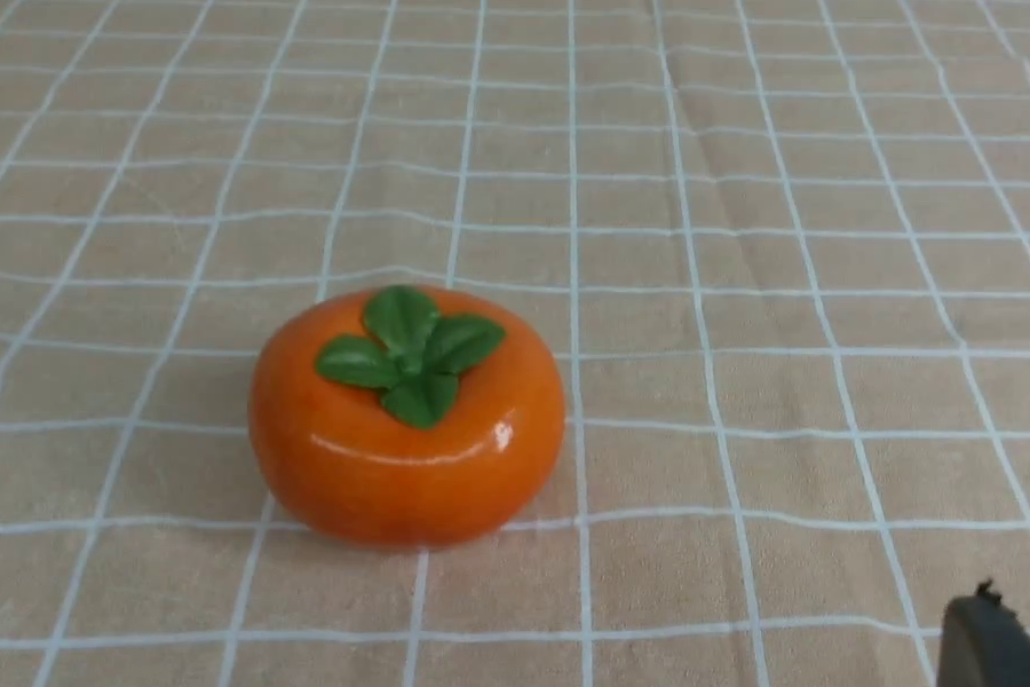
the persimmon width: 8.6 cm
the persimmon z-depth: 28.0 cm
